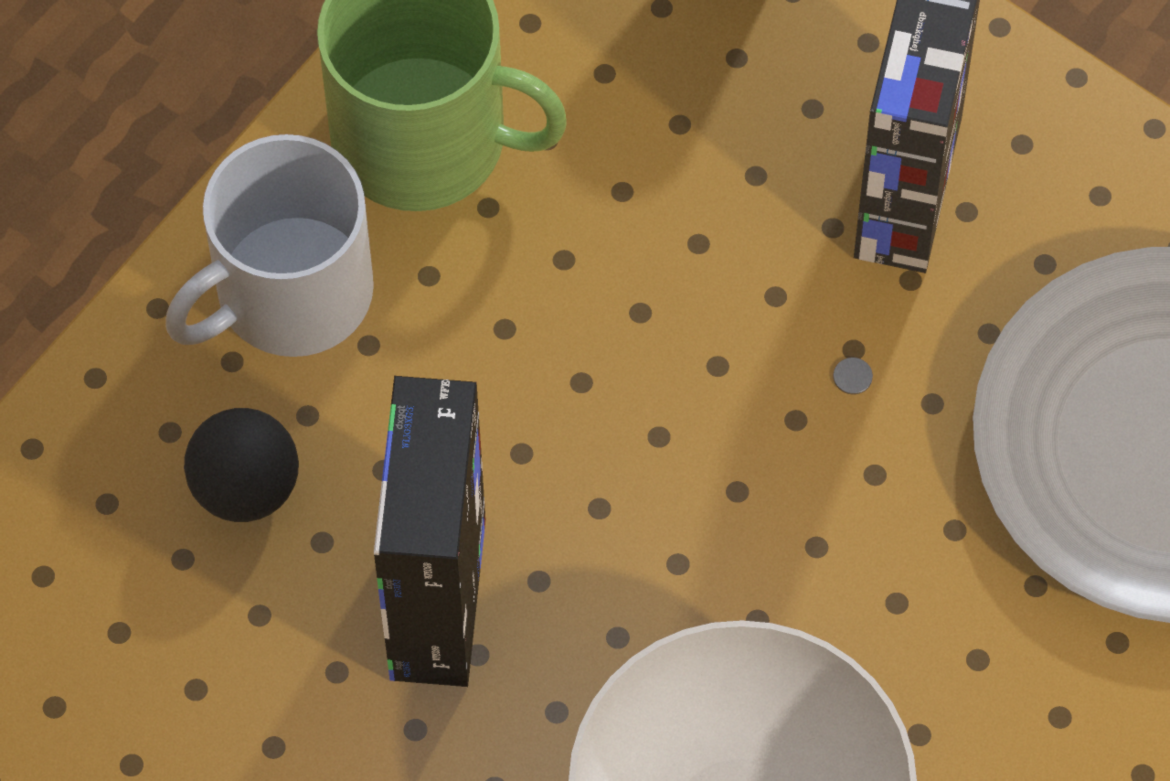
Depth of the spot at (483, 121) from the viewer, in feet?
7.4

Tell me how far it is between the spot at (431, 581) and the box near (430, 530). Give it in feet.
0.1

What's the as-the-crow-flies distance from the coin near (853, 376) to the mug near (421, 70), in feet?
0.9

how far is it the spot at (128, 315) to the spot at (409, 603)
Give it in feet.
0.9

